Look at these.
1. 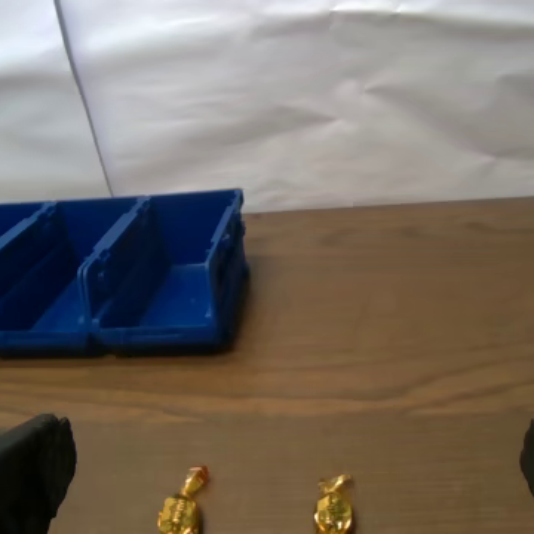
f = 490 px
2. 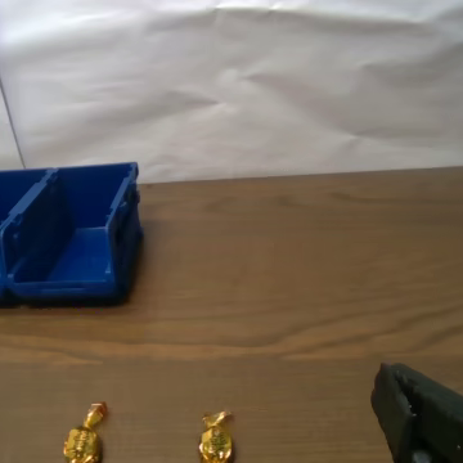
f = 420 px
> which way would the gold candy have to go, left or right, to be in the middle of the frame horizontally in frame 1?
right
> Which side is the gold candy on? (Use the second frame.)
left
